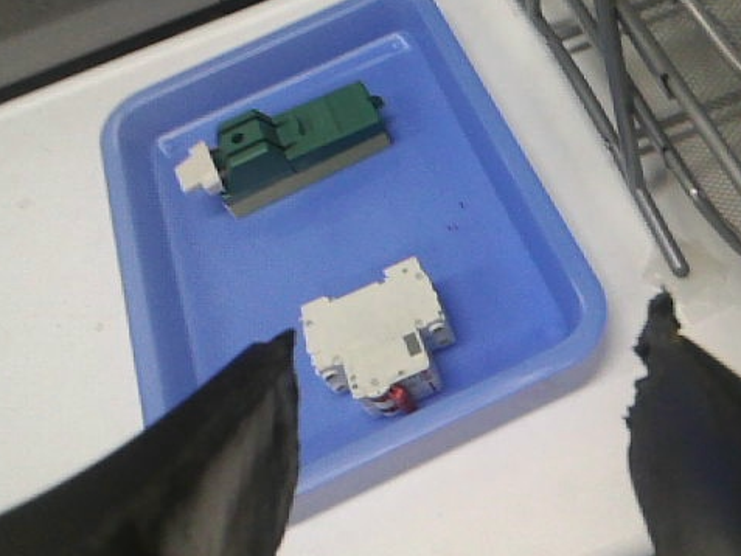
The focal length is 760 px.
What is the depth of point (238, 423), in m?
0.09
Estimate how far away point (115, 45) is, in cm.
64.4
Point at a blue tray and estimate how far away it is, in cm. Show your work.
Position in the image: (452, 198)
Edges: (132, 335), (527, 161)
Size in pixels = √((527 − 132)² + (335 − 161)²) = 432 px
Physical size ≈ 26.2 cm
Distance = focal length × physical size ÷ size in pixels = 760 × 26.2 ÷ 432 = 46.1 cm
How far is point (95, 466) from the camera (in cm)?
7.7
